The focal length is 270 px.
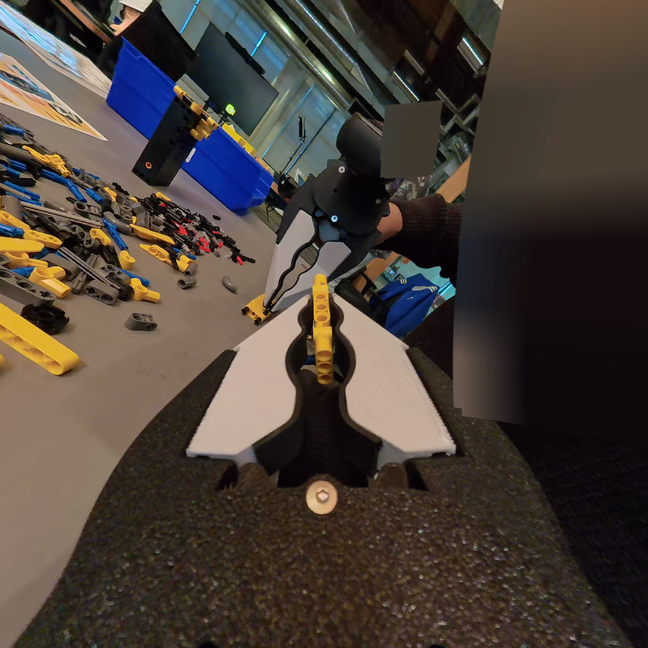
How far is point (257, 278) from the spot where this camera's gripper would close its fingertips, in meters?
0.252

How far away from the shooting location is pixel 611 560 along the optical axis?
11.7 cm

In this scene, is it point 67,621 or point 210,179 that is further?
point 210,179

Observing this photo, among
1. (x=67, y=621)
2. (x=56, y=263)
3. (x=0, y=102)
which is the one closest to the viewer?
(x=67, y=621)

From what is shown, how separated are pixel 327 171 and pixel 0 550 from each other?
0.284 meters

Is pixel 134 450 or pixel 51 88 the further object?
pixel 51 88

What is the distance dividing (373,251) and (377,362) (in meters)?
2.901

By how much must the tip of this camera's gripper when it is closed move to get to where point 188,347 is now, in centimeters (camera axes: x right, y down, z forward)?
(-9.2, 3.0, 3.2)

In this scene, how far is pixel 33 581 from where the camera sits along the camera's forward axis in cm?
7.5

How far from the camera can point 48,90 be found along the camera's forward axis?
336 millimetres

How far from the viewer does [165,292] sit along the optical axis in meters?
0.211

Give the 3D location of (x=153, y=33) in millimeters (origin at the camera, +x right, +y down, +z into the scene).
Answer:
(-947, -1615, 1512)

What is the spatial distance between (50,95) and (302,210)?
35.8 centimetres

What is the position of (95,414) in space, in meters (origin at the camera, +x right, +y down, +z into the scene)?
(-0.097, 0.038, 0.115)

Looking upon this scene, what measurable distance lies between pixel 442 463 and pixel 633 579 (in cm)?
13.3

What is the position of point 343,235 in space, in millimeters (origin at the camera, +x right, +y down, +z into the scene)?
(19, -87, 267)

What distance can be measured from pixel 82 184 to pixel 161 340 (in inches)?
6.86

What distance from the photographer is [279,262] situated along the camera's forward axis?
0.889ft

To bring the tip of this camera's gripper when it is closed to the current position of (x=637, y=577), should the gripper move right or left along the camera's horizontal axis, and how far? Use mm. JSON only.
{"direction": "right", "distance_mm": 128}

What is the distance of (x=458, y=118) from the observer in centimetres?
343.0

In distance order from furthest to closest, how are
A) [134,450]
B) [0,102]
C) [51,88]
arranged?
[51,88] → [0,102] → [134,450]

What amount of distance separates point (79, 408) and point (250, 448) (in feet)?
0.318

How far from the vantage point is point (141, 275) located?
205 millimetres

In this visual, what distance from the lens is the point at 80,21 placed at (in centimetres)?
148.1

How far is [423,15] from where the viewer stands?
3.128 meters

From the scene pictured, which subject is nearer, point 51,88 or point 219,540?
point 219,540

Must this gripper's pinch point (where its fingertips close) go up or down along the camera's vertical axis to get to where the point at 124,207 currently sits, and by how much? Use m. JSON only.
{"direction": "up", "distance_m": 0.088}
